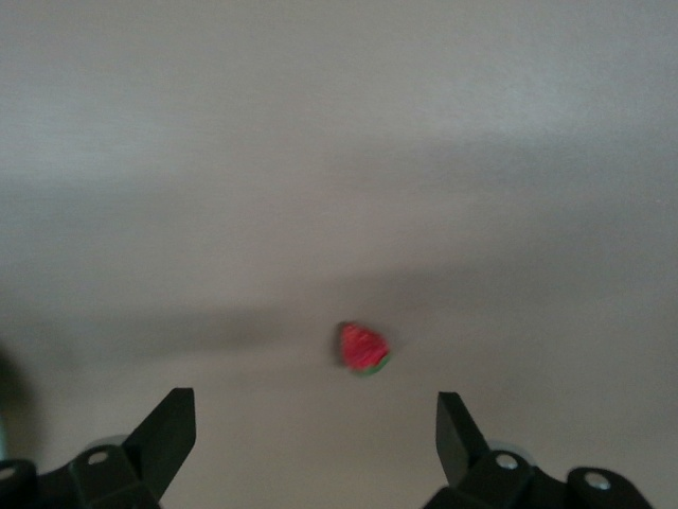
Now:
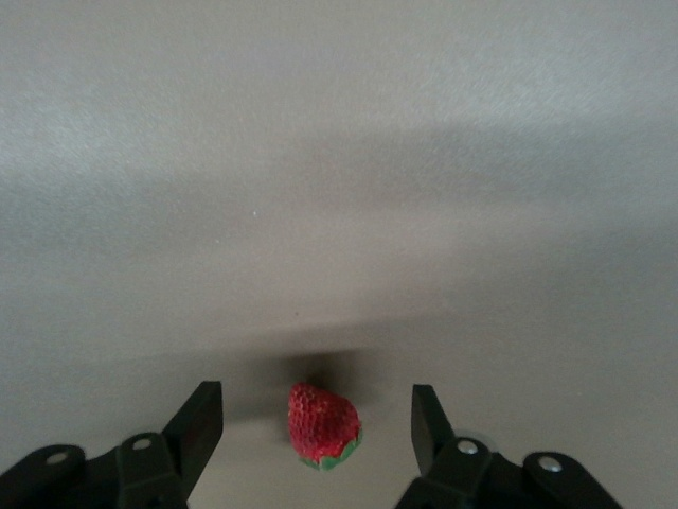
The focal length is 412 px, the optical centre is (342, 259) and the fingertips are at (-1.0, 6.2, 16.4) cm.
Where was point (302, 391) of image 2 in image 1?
[349, 326]
